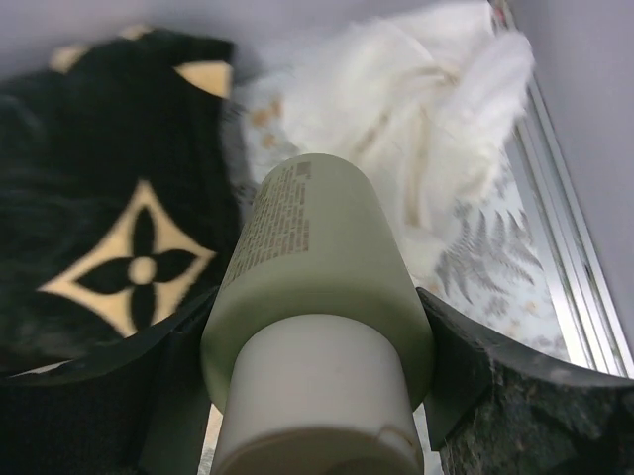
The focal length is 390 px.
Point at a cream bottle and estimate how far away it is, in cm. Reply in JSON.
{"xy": [318, 341], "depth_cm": 9.1}
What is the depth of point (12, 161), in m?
0.340
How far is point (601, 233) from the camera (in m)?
0.438
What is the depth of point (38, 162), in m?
0.343
